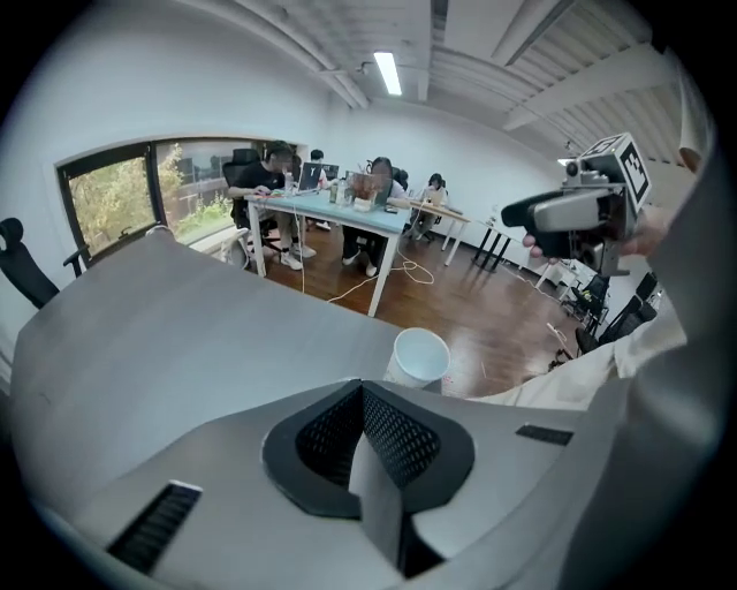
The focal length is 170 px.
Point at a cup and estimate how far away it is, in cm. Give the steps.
Pixel: (418, 355)
Edge pixels: (393, 351), (449, 367)
Size in the image = sqrt((449 - 393)**2 + (367 - 351)**2) = 58 px
Physical size ~ 7.5 cm
Distance = focal length * physical size / size in the image = 170 * 7.5 / 58 = 22.0 cm
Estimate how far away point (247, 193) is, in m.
1.091
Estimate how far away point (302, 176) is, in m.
1.160
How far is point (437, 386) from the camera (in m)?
0.252
